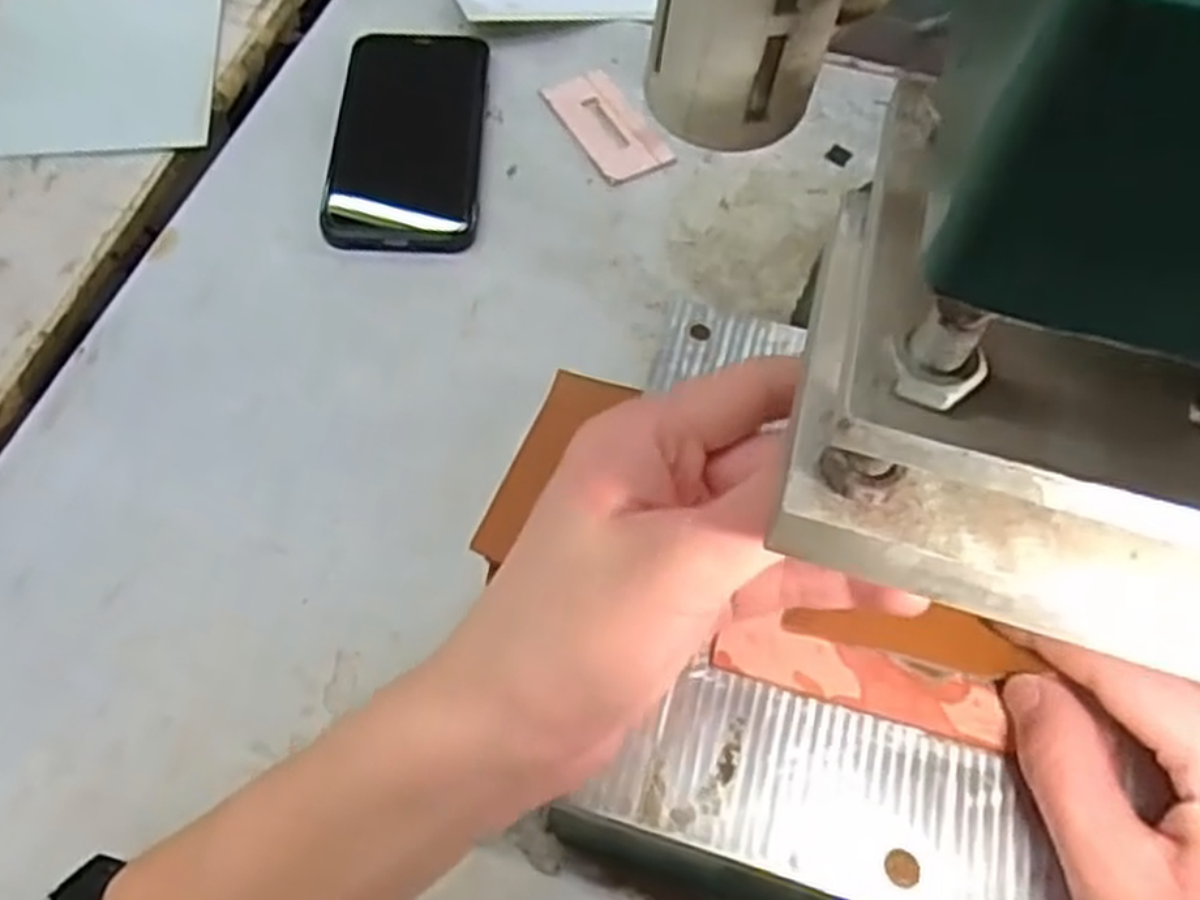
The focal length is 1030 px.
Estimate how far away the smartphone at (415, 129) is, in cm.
53.7
